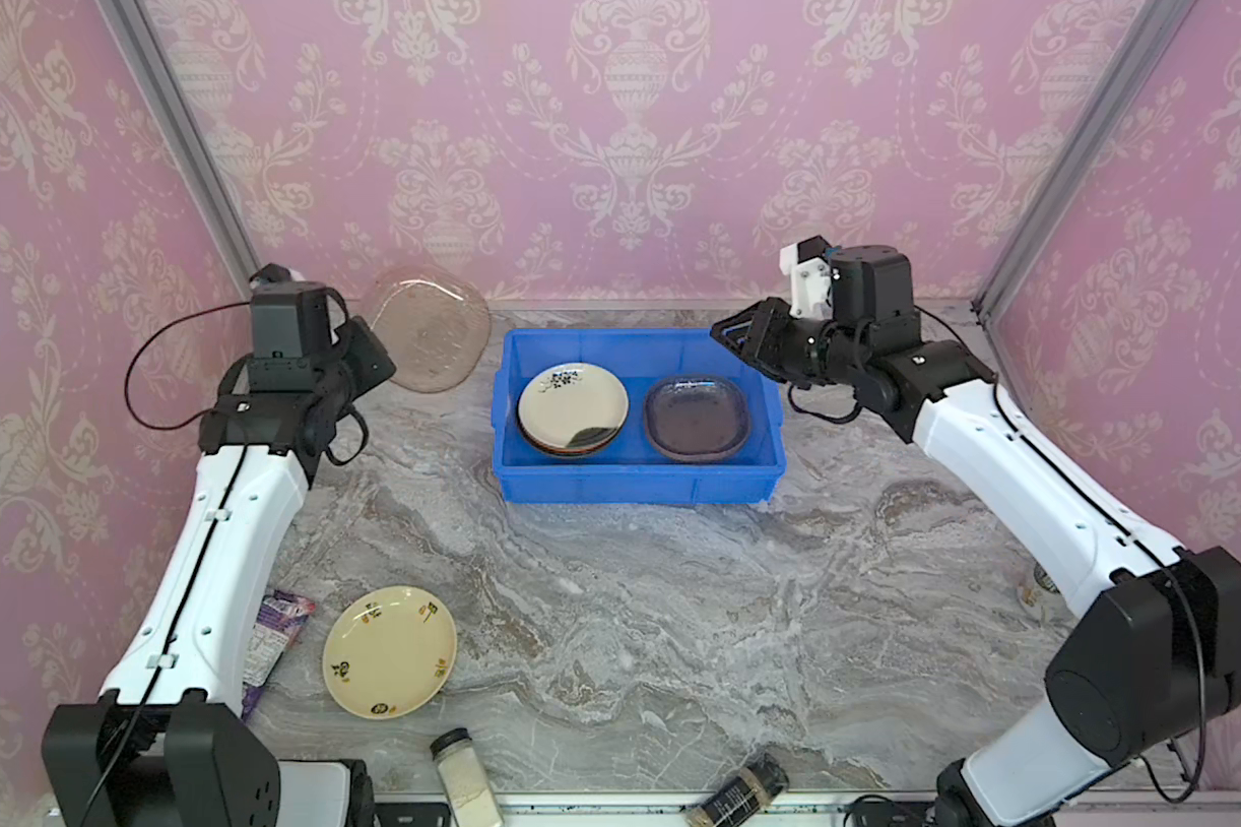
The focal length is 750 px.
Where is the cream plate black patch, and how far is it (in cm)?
(572, 406), 106.4 cm
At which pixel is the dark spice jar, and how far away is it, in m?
(763, 779), 0.764 m
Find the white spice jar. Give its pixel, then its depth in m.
(475, 808), 0.748 m
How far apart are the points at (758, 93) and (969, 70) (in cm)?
26.4
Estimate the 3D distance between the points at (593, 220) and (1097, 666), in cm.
85.8
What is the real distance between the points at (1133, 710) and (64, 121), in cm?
106.3
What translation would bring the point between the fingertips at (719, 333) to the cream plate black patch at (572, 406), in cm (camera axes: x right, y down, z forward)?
-16.7, 9.0, 23.1
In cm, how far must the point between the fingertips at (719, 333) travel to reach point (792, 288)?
10.5
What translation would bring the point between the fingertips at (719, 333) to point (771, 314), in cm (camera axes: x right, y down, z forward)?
3.1, -1.2, -10.7
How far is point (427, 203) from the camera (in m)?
1.119
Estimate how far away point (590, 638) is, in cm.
89.4
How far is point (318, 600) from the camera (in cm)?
92.4
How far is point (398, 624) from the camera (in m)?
0.896
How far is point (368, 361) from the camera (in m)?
0.725
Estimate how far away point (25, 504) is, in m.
0.757
